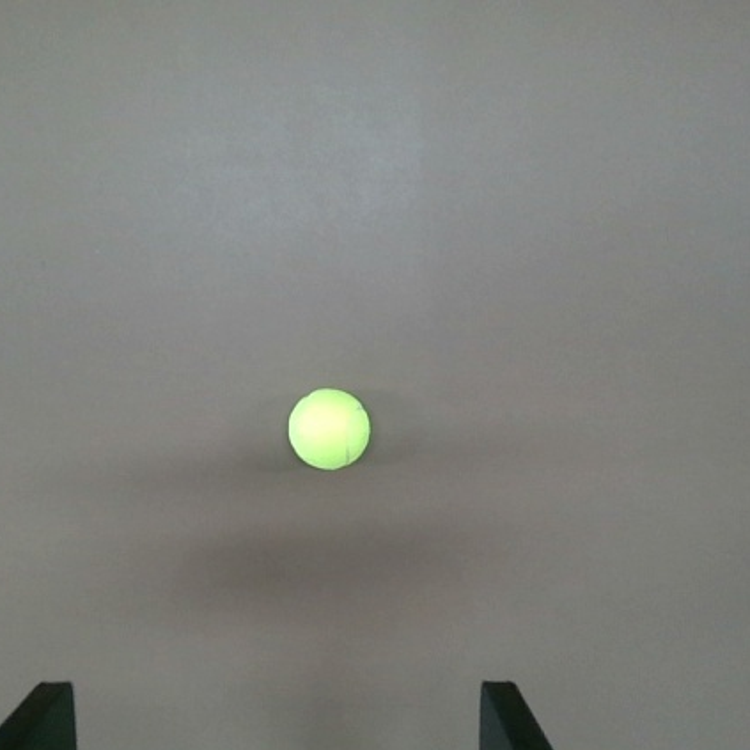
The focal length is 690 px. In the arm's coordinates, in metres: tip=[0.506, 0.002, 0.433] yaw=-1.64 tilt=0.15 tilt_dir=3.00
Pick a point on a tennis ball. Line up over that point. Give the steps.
Tennis ball: at (330, 429)
Where the gripper would land: (315, 391)
Gap right in the picture ~ 0.013 m
Gap up in the picture ~ -0.026 m
Picture right, in the arm's axes = (cos(yaw), sin(yaw)) = (cos(-1.64), sin(-1.64)) = (-0.069, -0.998)
Picture up, in the arm's axes = (-sin(yaw), cos(yaw)) = (0.998, -0.069)
Move = gap right * picture right + gap up * picture up = 0.013 * (-0.069, -0.998) + (-0.026) * (0.998, -0.069) = (-0.027, -0.011) m
Target = tip + move = (0.506, 0.002) + (-0.027, -0.011) = (0.479, -0.009) m
Distance to move = sqrt((-0.027)**2 + (-0.011)**2) = 0.029 m
Lined up before moving (within 0.02 m)? 0.029 >= 0.02, so no
